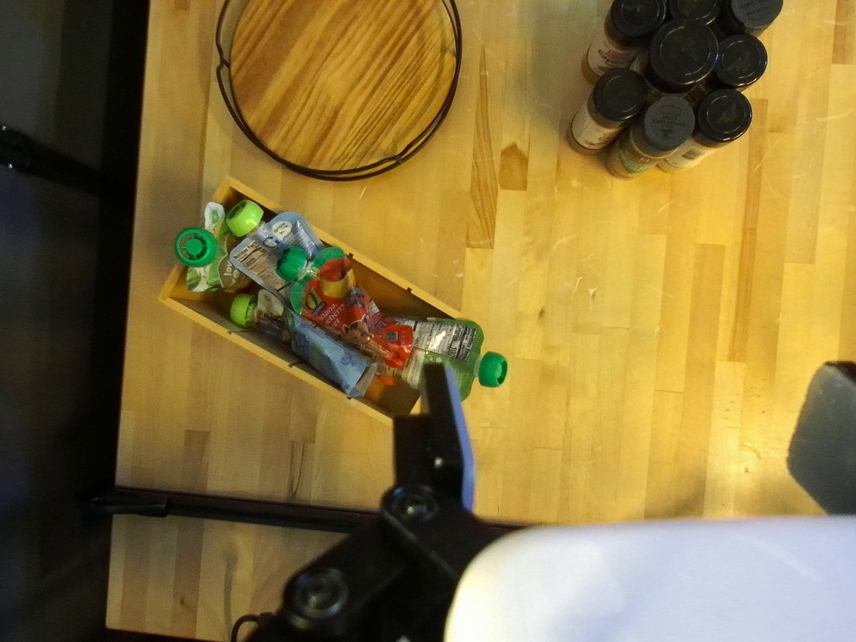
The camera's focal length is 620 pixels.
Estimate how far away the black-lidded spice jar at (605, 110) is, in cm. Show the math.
Real span ≈ 4.0 cm
Edge pixels: (589, 95), (623, 127)
Span in the image = √((623 - 589)² + (127 - 95)²) = 47 px
Depth = focal length · real span / span in the image = 620 · 4.0 / 47 = 52.8 cm
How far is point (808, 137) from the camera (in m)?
0.61
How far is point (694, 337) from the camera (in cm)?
62.3
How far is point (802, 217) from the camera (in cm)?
61.2
